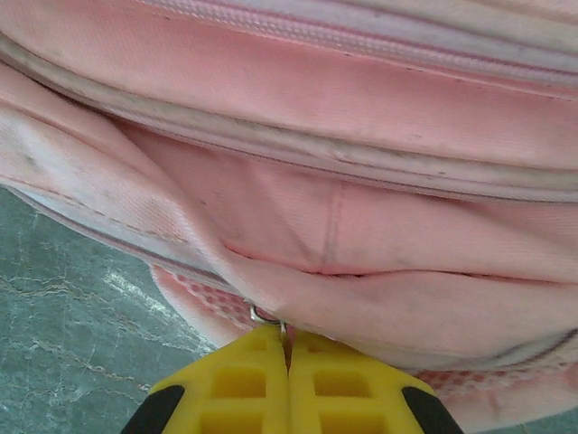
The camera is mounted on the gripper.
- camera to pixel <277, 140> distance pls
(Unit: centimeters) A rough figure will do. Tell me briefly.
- 8 centimeters, roughly.
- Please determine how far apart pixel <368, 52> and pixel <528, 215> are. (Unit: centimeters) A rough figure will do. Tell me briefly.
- About 6 centimeters.
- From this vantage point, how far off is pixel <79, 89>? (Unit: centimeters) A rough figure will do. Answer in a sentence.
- I'd estimate 9 centimeters.
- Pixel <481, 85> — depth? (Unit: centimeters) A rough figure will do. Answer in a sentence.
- Pixel <481, 85> sits about 8 centimeters away.
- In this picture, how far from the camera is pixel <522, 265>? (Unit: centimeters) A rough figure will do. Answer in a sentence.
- It's about 9 centimeters away.
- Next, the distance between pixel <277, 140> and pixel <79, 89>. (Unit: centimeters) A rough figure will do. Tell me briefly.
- Best guess: 5 centimeters.
